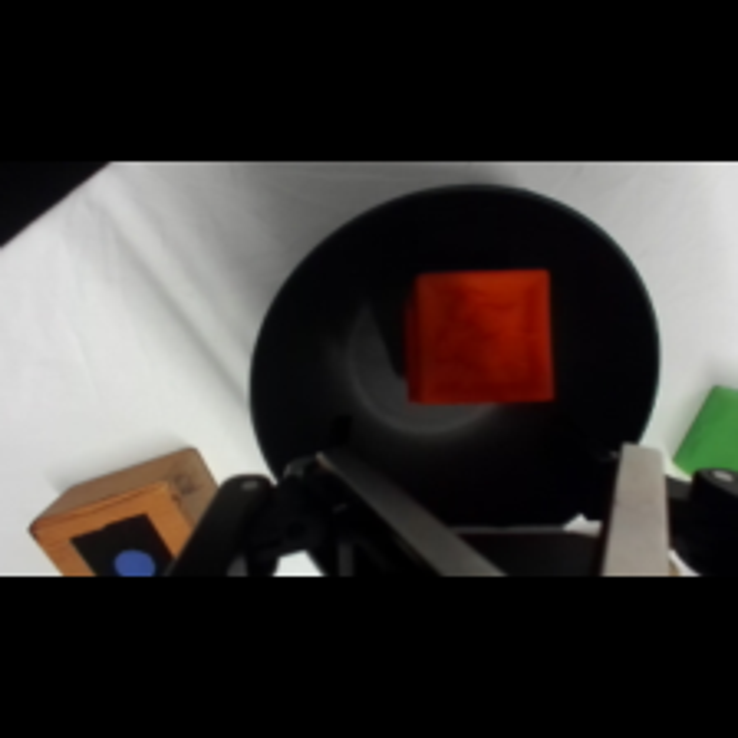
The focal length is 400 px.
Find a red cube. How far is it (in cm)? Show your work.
Position in the image: (479, 337)
Edge pixels: (479, 271), (479, 403)
Size in the image = 403 − 271 = 132 px
True size ≈ 5.1 cm
Depth = focal length × true size / size in the image = 400 × 5.1 / 132 = 15.5 cm
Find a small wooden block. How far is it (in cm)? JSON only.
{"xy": [123, 525], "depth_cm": 21.6}
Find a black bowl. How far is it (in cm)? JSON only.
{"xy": [314, 354], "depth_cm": 20.5}
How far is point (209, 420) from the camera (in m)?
0.238
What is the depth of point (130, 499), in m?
0.212
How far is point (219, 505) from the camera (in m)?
0.095
